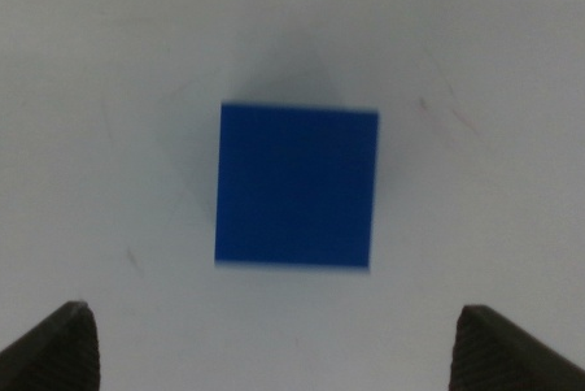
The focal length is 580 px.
Width of the blue cube please.
5.0 cm, roughly.
what depth is the blue cube at
About 18.6 cm from the camera.
